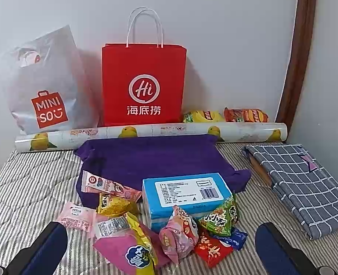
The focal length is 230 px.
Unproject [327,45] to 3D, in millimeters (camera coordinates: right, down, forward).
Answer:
(562, -344, 611)

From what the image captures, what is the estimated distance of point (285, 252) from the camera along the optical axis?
75 millimetres

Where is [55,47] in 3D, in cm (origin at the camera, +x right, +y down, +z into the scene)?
(-26.8, -22.5, 46.6)

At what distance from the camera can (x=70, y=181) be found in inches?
18.81

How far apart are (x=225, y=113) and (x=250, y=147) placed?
0.230 meters

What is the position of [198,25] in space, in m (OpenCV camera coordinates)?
(0.098, -0.362, 0.663)

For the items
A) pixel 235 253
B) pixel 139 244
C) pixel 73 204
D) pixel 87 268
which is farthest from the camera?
pixel 73 204

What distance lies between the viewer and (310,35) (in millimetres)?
677

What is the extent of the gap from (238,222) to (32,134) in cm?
57.9

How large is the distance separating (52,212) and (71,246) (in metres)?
0.100

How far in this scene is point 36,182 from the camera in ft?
1.501

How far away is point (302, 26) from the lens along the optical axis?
675 millimetres

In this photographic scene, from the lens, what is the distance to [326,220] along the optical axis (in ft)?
1.257

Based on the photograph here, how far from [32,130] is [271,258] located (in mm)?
647

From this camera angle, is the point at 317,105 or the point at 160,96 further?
the point at 317,105

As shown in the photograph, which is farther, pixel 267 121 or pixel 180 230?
pixel 267 121

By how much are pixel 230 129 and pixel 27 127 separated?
1.991ft

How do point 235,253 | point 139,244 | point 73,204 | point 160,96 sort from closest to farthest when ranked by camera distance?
1. point 139,244
2. point 235,253
3. point 73,204
4. point 160,96

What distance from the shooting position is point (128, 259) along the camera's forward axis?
0.857 feet

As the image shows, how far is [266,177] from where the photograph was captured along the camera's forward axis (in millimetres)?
532

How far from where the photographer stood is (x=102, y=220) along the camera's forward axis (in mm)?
346

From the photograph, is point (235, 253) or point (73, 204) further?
point (73, 204)

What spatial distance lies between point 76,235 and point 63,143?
293 millimetres
